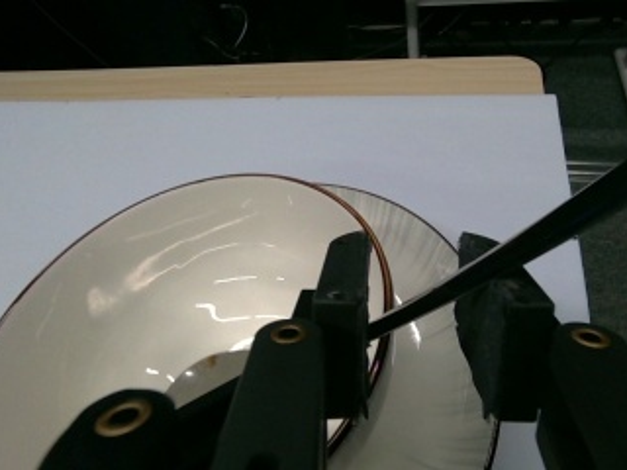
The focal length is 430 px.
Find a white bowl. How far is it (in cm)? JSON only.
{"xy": [157, 296], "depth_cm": 15.9}
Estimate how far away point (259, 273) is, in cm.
16.8
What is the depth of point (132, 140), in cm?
31.8
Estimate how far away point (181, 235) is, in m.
0.156
